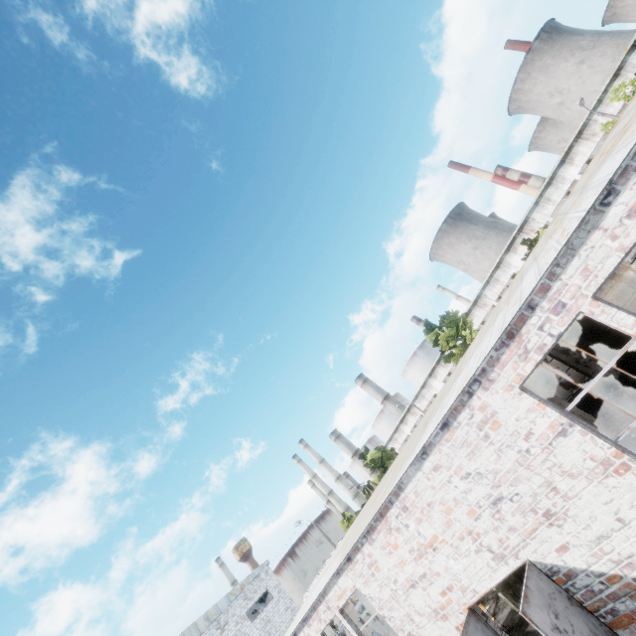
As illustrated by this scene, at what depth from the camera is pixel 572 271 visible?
516 centimetres

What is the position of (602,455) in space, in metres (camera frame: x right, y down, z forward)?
(4.81, 2.33, 5.38)

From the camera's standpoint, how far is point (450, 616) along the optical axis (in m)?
7.86

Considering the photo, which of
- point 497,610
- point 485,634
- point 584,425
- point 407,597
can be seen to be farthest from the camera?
point 497,610

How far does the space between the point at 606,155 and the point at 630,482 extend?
6.18 m

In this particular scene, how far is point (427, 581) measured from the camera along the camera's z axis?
318 inches

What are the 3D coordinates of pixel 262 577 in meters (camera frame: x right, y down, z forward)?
(-5.86, 27.61, 33.78)

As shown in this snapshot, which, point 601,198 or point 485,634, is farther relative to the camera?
point 485,634

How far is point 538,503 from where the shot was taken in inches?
242

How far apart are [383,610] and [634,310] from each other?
17.0 metres

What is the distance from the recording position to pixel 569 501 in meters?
5.80

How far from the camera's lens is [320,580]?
1462cm

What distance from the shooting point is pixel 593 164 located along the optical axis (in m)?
7.89

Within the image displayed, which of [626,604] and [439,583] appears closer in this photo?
[626,604]

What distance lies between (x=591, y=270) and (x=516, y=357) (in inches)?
72.2

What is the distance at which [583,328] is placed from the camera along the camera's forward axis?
48.8 ft

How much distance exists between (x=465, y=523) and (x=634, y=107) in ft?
31.8

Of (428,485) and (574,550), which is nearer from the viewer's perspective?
(574,550)

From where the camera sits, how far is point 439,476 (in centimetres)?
733

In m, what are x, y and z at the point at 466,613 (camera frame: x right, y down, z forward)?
(3.47, 6.90, 7.43)

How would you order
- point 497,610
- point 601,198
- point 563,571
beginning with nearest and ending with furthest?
point 601,198, point 563,571, point 497,610

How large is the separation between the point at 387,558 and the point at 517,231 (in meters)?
35.1

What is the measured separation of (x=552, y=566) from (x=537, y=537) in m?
0.59
